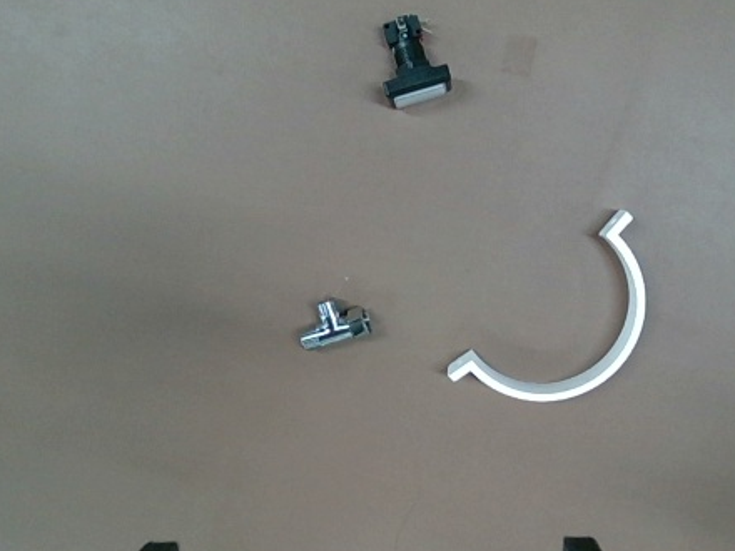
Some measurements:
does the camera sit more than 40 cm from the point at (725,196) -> Yes
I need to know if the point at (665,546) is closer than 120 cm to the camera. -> Yes
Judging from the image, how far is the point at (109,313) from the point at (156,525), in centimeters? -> 20.2 cm
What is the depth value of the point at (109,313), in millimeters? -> 574 mm
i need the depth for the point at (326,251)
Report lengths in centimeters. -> 54.6 cm
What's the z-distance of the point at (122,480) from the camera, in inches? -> 23.5 in
